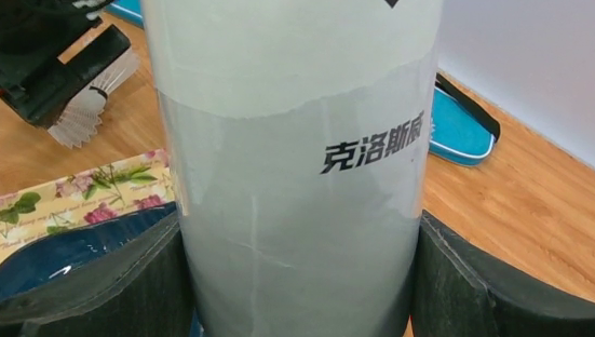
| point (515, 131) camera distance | 26 in |
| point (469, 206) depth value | 22 in |
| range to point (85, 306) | 3 in |
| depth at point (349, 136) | 3 in |
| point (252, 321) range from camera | 4 in |
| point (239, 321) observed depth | 4 in |
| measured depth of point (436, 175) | 23 in |
